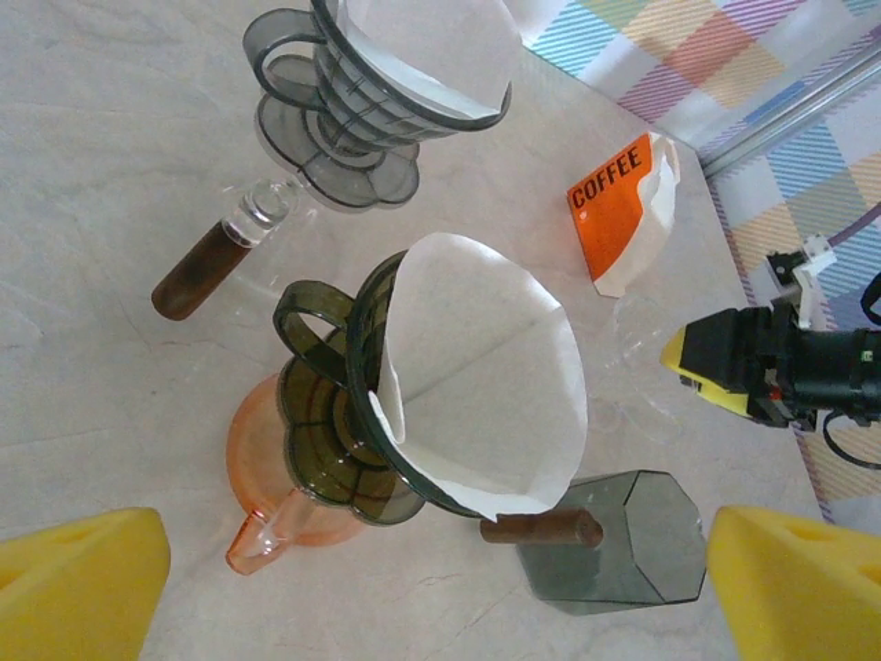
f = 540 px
lateral correction for the white coffee filter near 482,371 - right
the white coffee filter near 482,371 along-axis distance ahead of gripper - 5.5 inches
